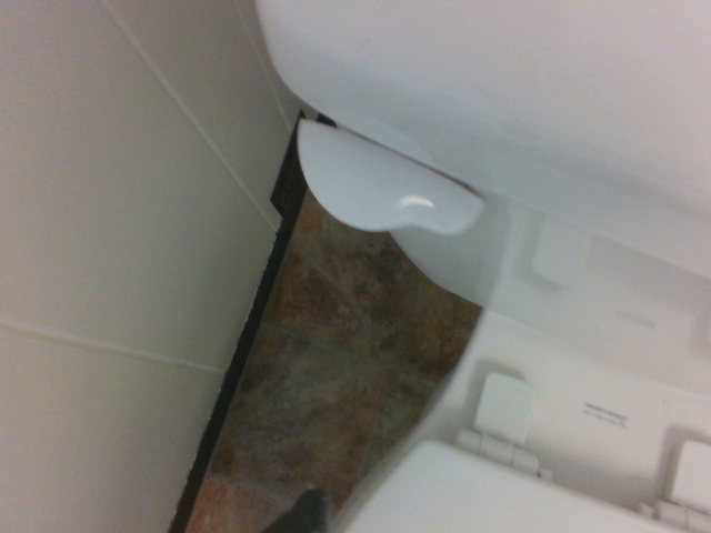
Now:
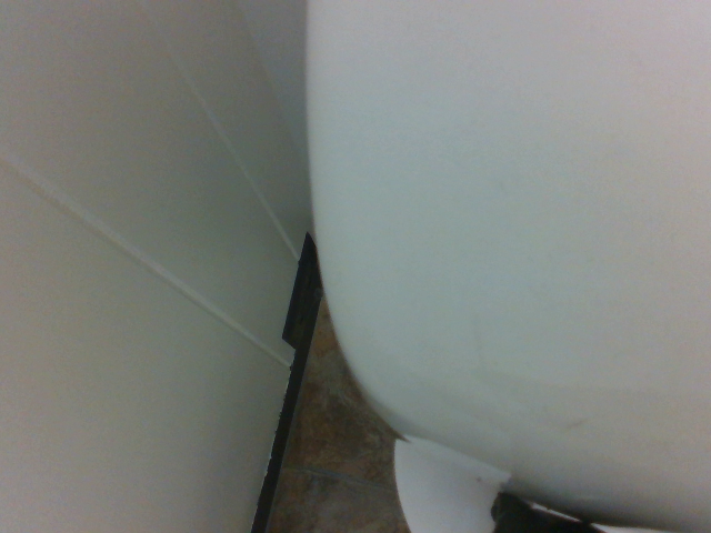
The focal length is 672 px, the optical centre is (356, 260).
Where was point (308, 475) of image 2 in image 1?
[284, 333]
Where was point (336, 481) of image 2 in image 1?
[307, 340]
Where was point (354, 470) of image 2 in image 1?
[325, 333]
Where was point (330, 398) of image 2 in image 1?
[310, 270]
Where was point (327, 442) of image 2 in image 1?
[303, 307]
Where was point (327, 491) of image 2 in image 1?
[299, 348]
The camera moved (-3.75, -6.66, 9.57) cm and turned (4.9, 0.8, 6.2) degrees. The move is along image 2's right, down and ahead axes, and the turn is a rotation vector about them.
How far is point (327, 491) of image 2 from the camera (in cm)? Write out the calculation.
Same point in image 1: (299, 348)
Lens distortion: small
Corrected for the turn = (299, 348) rotated by (-4.9, -0.8, -6.2) degrees = (302, 414)
Disparity in y = 414 - 491 = -77 px
Pixels from centre = 414 - 260 = 154 px
Depth = (focal length * move down - pixels from centre * move ahead) / disparity = (672 * (-6.66) - 154 * 9.57) / (-77) = (-4475.52 - 1473.78) / (-77) = -5949.3 / (-77) = 77.3 cm
